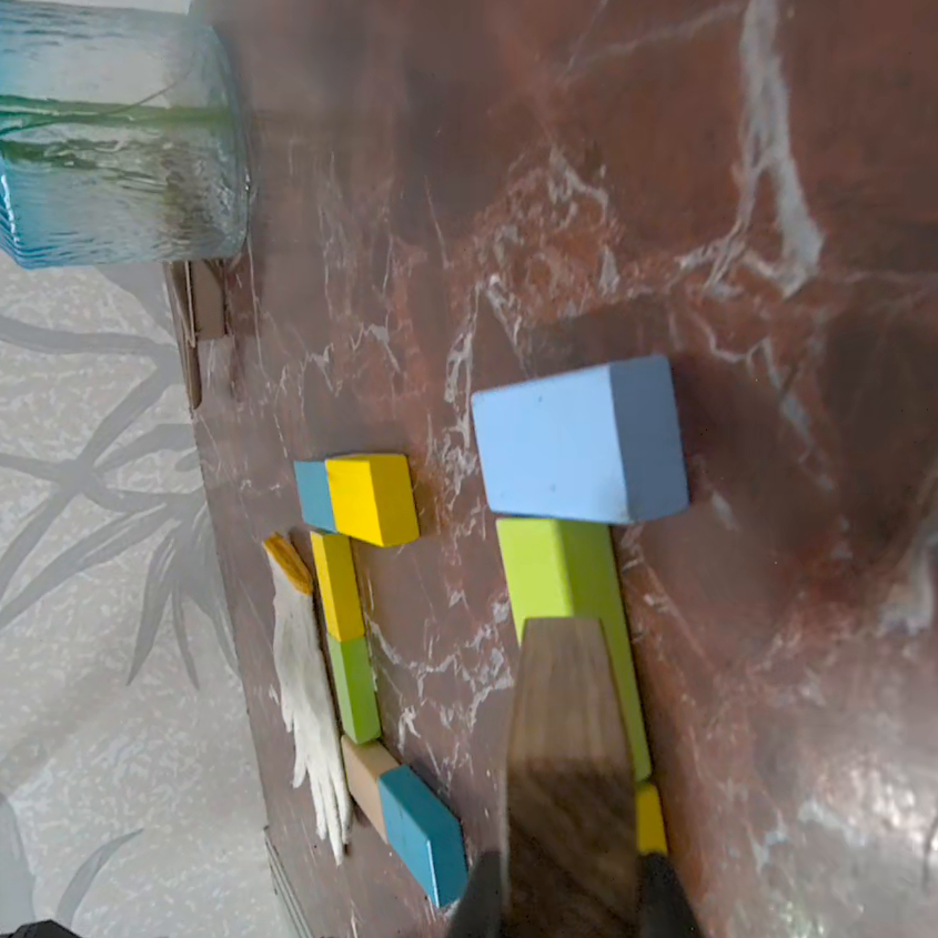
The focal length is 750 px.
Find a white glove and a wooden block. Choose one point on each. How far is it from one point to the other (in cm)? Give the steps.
White glove: at (299, 665), depth: about 48.3 cm
Wooden block: at (565, 763), depth: about 8.2 cm
Gap in the image plane: about 19.7 cm
Depth gap = 48.3 - 8.2 = 40.1 cm
Distance = sqrt(gap in the image plane^2 + depth gap^2) = sqrt(19.7^2 + 40.1^2) = 44.7 cm
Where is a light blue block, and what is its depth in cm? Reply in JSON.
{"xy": [306, 466], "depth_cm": 35.0}
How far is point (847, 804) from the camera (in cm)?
12.8
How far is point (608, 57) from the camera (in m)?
0.146
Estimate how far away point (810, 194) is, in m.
0.113
